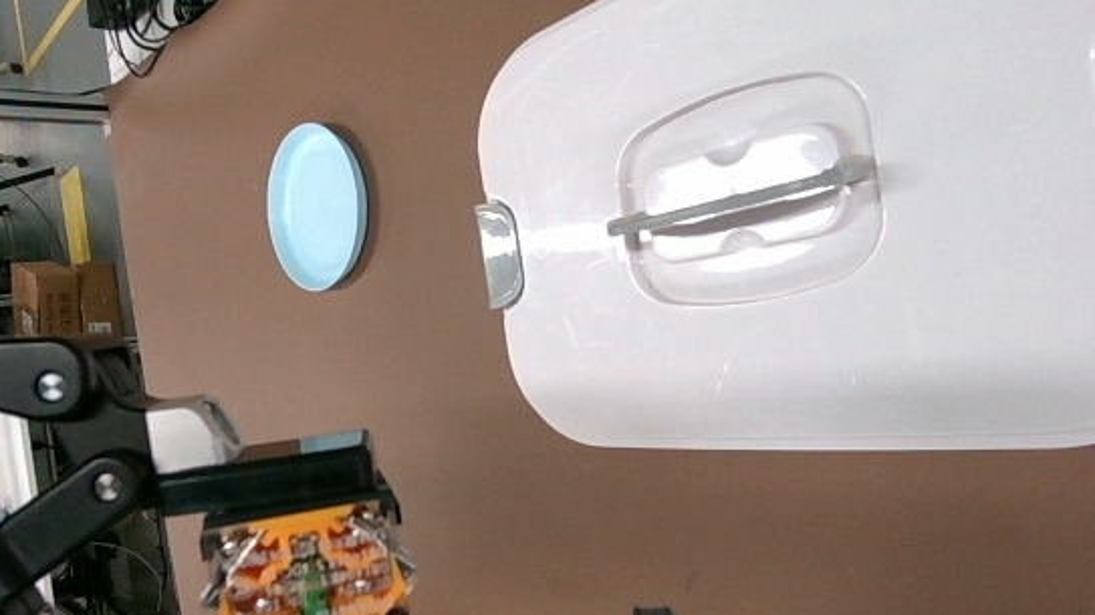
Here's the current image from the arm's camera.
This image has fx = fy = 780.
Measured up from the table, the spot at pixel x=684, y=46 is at 15.3 cm.
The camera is 50.0 cm above the table.
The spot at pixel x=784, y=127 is 15.3 cm above the table.
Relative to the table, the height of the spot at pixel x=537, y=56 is 15.4 cm.
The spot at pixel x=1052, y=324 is 15.3 cm above the table.
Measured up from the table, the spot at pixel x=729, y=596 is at 0.0 cm.
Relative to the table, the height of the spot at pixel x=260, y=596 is 44.1 cm.
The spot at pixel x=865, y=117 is 15.3 cm above the table.
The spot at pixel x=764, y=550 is 0.0 cm above the table.
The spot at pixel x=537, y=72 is 15.4 cm above the table.
